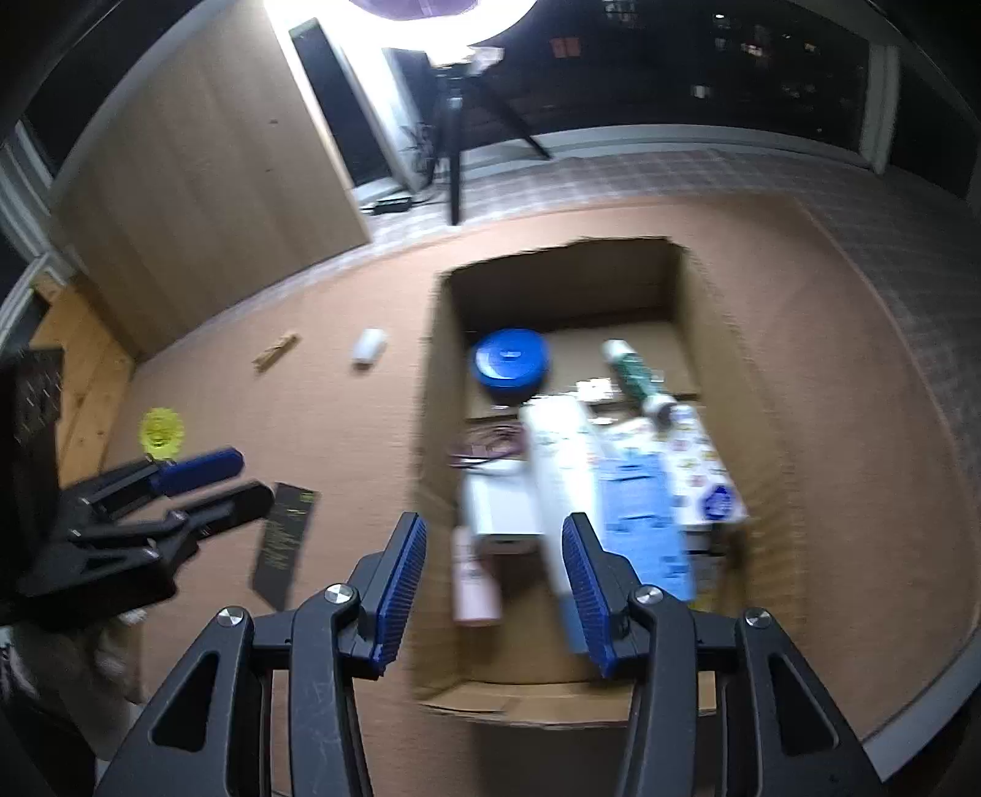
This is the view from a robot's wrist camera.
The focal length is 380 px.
**Question:** What's the actual width across the blue lid? [mm] Format: JSON
**Answer:** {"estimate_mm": 51}

**Question:** ok so the blue lid and the cardboard box, which one is further away from the camera in this shot
Format: JSON
**Answer:** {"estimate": "blue lid"}

**Question:** Using depth, how far is the cardboard box @ (724, 344) from the blue lid @ (511, 362)? [mm] Format: JSON
**Answer:** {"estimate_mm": 136}

